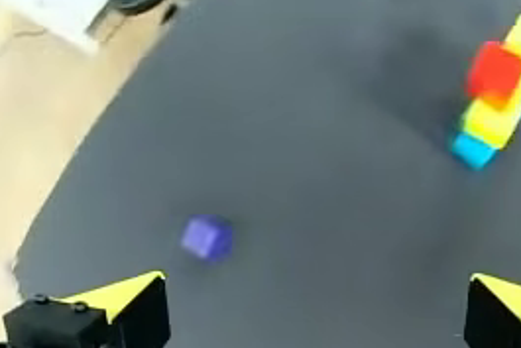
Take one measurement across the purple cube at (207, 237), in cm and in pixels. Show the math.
Real size ~ 4.7 cm
Edges: (183, 229), (232, 245)
Apparent size = sqrt((232 - 183)**2 + (245 - 229)**2) = 52 px
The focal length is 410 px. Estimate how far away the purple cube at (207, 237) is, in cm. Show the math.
Distance = focal length * real size / apparent size = 410 * 4.7 / 52 = 37.1 cm
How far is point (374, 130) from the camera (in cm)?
36.6
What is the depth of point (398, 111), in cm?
36.5
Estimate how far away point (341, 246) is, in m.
0.35
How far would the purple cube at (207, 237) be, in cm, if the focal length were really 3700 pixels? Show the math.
Distance = focal length * real size / apparent size = 3700 * 4.7 / 52 = 334.4 cm
